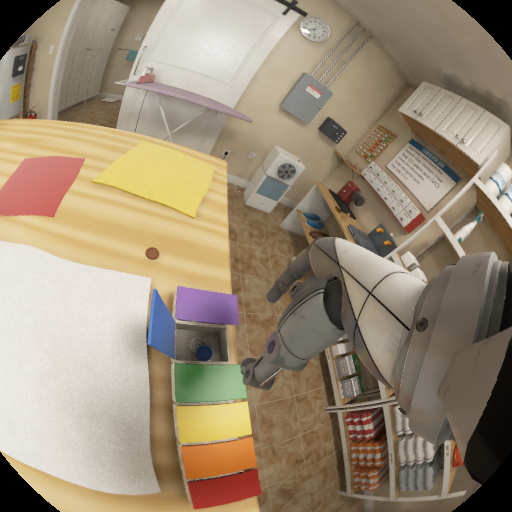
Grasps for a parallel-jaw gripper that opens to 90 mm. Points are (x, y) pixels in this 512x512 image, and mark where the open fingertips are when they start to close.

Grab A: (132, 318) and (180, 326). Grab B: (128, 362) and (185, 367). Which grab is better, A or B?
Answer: A

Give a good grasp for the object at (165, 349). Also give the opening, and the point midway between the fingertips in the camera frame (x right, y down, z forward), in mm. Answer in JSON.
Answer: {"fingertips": [[159, 364], [164, 294]], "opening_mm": 68, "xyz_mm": [-84, 64, 151]}

